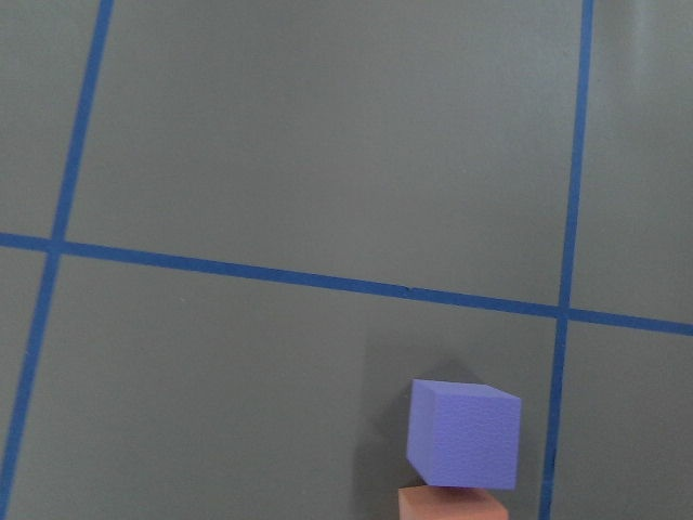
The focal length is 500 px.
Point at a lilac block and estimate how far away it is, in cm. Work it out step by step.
Location: (462, 441)
Edges: (408, 431), (517, 439)
Span in pixels = sqrt((517 - 408)^2 + (439 - 431)^2) = 109 px
Physical span: about 7.9 cm
Depth = focal length * physical span / span in pixels = 500 * 7.9 / 109 = 36.2 cm
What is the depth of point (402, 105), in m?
0.420
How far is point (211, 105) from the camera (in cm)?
39.9
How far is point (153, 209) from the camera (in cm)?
38.6
